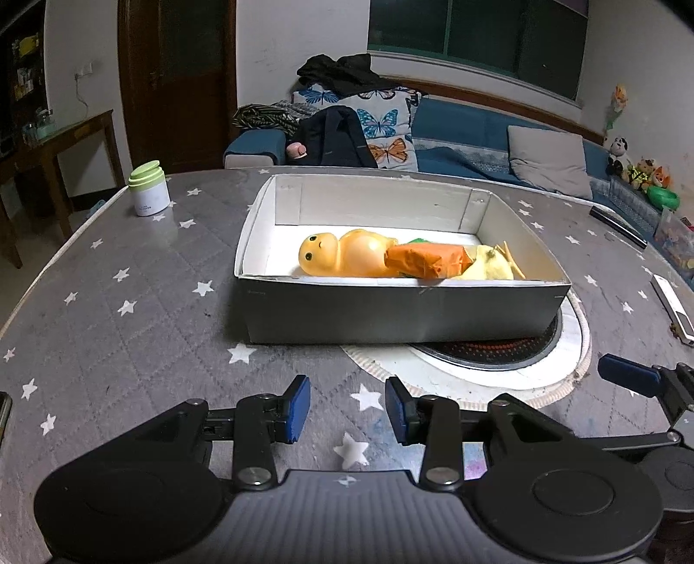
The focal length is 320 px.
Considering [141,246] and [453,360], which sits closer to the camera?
[453,360]

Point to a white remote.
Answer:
(672, 308)

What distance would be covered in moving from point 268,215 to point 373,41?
2453 mm

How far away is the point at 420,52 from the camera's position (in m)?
1.89

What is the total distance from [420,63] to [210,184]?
7.109ft

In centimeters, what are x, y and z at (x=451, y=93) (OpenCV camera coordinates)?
(69.7, -144.8, 177.0)

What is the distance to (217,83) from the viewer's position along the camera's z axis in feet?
5.22

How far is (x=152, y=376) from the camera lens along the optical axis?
223mm

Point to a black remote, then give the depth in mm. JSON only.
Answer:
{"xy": [618, 225], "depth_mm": 514}

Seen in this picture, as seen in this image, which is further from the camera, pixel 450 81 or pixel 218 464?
pixel 450 81

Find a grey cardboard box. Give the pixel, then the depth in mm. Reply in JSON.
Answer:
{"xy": [390, 312], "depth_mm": 235}

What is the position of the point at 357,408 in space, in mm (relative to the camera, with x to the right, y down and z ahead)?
(6, 73, 220)

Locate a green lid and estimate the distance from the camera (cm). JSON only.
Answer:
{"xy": [147, 171], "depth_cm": 38.7}

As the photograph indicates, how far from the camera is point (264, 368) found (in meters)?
0.24

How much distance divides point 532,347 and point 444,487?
26.8cm

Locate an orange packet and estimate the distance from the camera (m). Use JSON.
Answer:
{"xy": [427, 260], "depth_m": 0.214}

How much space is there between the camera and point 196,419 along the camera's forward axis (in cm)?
8.1

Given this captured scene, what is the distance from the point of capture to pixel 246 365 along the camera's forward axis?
0.24 metres

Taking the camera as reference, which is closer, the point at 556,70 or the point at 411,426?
the point at 411,426

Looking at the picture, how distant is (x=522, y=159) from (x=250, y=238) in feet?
6.56

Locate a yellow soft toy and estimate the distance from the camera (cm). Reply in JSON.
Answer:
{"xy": [492, 264], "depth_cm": 27.2}

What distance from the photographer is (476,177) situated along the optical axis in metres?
1.56

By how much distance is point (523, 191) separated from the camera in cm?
58.3
